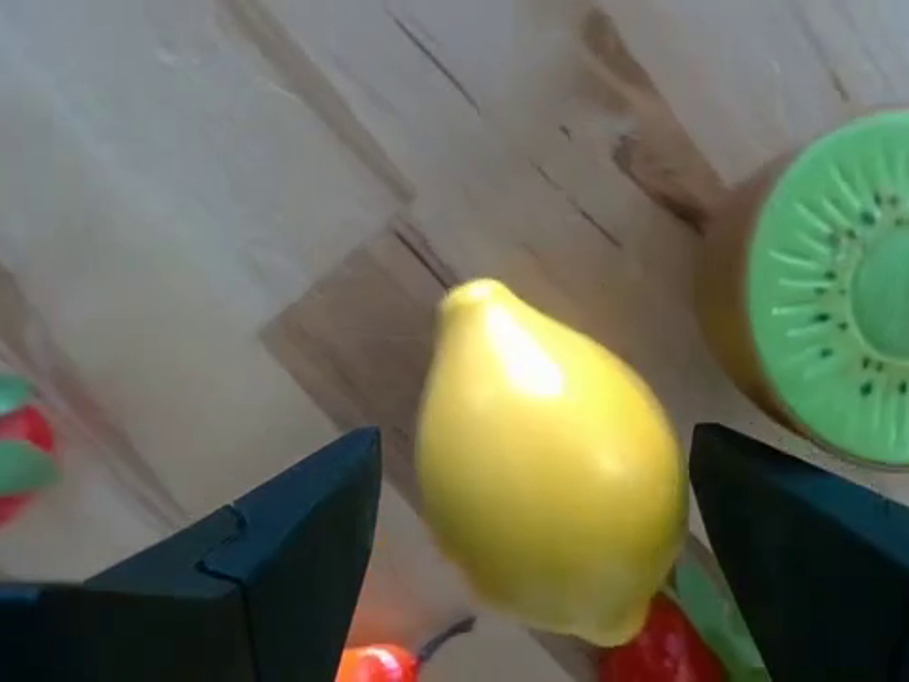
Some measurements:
<question>How wide is the glossy yellow toy lemon, so I know how far to open the claw?
[1] 85 mm [2] 44 mm [3] 165 mm</question>
<answer>[2]</answer>
<question>What's the length of the vector from the glossy yellow toy lemon seen at (548, 487) to the halved green kiwi seen at (904, 285)?
[1] 89 mm [2] 242 mm [3] 54 mm [4] 147 mm</question>
<answer>[3]</answer>
<question>Checking: how far is the halved green kiwi from my camera right now?
[1] 147 mm [2] 80 mm</question>
<answer>[2]</answer>
